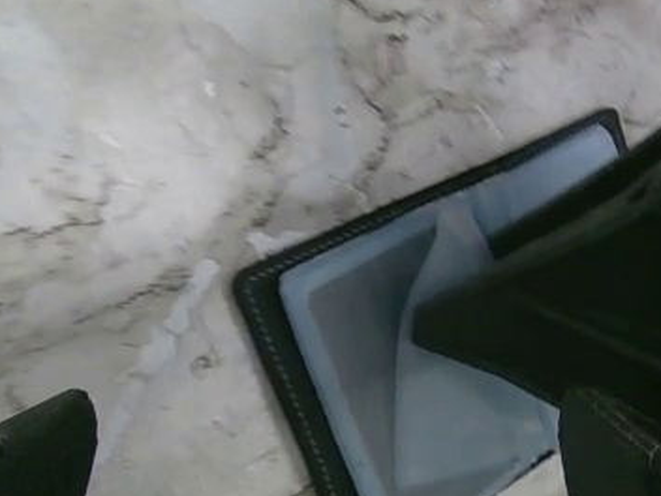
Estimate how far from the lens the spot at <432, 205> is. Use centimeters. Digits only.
25.0
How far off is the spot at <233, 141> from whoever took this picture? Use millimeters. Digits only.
228
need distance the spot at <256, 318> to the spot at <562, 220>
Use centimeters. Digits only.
9.5
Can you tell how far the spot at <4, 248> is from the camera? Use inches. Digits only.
7.9
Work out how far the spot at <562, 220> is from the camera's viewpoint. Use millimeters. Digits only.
240
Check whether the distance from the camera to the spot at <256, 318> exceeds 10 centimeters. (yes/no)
Yes
